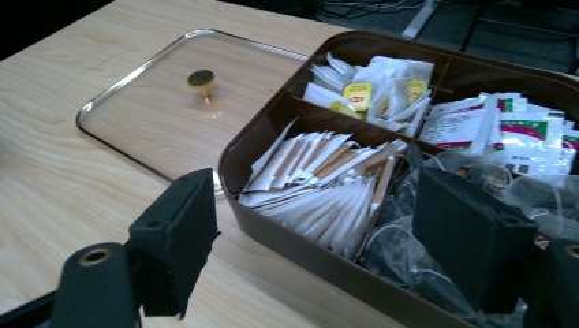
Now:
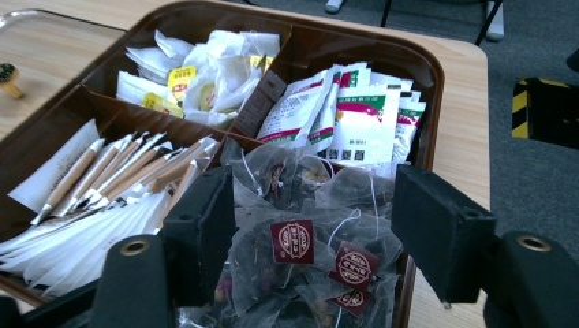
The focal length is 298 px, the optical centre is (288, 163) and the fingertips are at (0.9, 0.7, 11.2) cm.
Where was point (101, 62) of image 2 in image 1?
[299, 74]
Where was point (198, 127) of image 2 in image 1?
[385, 132]
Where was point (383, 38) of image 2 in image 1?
[535, 73]
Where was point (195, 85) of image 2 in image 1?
[378, 98]
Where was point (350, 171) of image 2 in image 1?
[530, 179]
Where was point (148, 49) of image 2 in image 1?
[324, 67]
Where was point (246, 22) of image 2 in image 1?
[402, 51]
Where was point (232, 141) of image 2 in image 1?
[415, 145]
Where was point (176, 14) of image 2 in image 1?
[345, 41]
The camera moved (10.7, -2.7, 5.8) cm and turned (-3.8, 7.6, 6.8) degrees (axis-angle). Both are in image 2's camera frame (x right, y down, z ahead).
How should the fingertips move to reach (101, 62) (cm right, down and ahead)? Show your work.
Same point in image 1: (299, 74)
Lens distortion: small
Corrected for the turn = (299, 74) rotated by (3.8, -7.6, -6.8) degrees = (247, 53)
Disparity in x = 247 − 101 = 146 px
Pixels from centre = 247 − 288 = -41 px
Depth = (focal length × move right − pixels from centre × move ahead) / disparity = (298 × 10.7 − (-41) × 5.8) / 146 = (3188.6 − (-237.8)) / 146 = 3426.4 / 146 = 23.5 cm
Right of the camera ≈ -14.9 cm
Down from the camera ≈ -8.1 cm
From the fingertips = (right, down, depth) − fingertips = (-14.9, -8.1, 23.5) − (0.9, 0.7, 11.2) = (-15.8, -8.8, 12.3) cm
If I closed now, would that point be between the fingertips? no
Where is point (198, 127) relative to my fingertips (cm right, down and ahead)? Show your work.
Same point in image 1: (385, 132)
Lens distortion: small
Corrected for the turn = (385, 132) rotated by (3.8, -7.6, -6.8) degrees = (338, 104)
Disparity in x = 338 − 198 = 140 px
Pixels from centre = 338 − 288 = 50 px
Depth = (focal length × move right − pixels from centre × move ahead) / disparity = (298 × 10.7 − 50 × 5.8) / 140 = (3188.6 − 290) / 140 = 2898.6 / 140 = 20.7 cm
Right of the camera = (x − centre x) × depth / focal length = (198 − 288) × 20.7 / 298 = -6.3 cm
Down from the camera = (y − centre y) × depth / focal length = (127 − 163) × 20.7 / 298 = -2.5 cm
From the fingertips = (right, down, depth) − fingertips = (-6.3, -2.5, 20.7) − (0.9, 0.7, 11.2) = (-7.2, -3.2, 9.5) cm
If I closed now, would that point be between the fingertips? no
